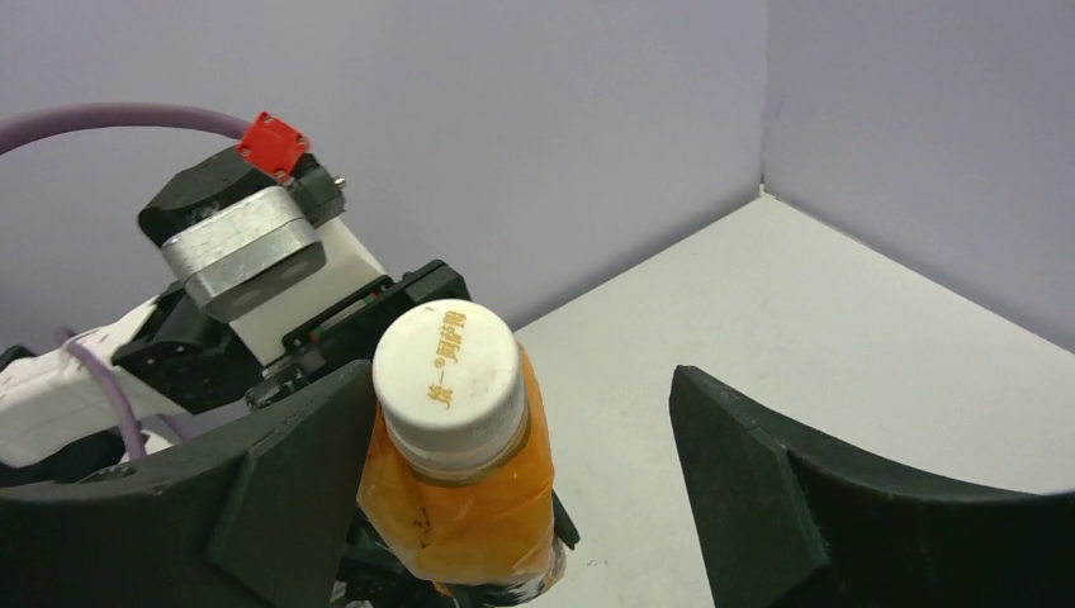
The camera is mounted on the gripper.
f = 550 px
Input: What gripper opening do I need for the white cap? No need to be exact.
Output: That'd be about 28 mm.
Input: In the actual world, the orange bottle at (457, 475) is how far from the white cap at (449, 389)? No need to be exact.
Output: Looks like 26 mm.
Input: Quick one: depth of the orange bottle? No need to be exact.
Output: The camera is 120 mm from the orange bottle.
